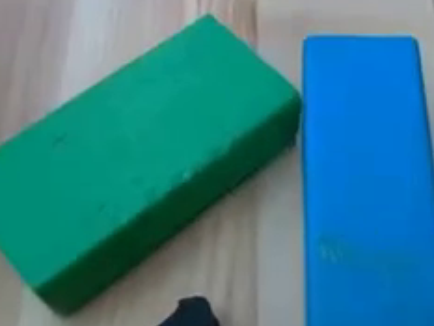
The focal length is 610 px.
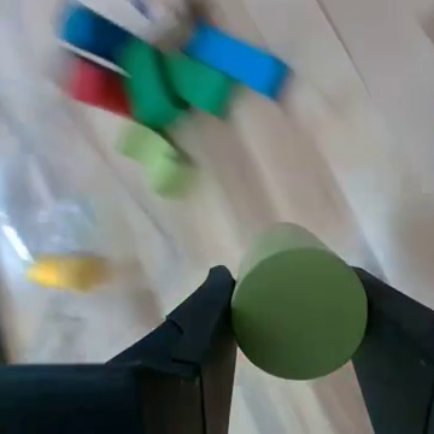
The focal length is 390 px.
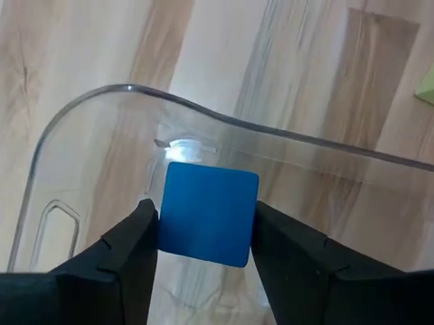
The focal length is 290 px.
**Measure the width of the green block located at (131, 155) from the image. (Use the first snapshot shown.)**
Approximately 2.9 cm.

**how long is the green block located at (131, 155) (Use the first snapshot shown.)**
Approximately 5.5 cm.

